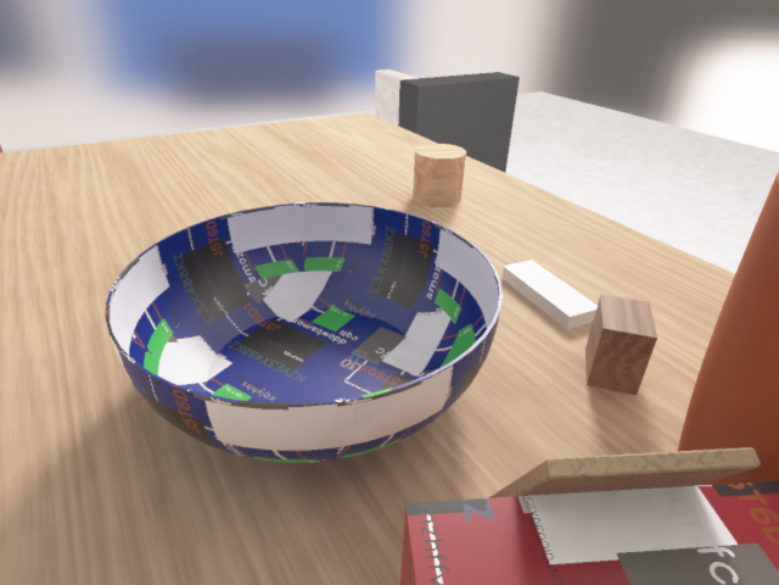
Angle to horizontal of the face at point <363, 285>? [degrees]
45
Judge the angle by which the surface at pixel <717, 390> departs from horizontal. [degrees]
87
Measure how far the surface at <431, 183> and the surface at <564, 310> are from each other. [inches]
7.7
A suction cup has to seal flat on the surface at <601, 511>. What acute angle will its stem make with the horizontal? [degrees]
90
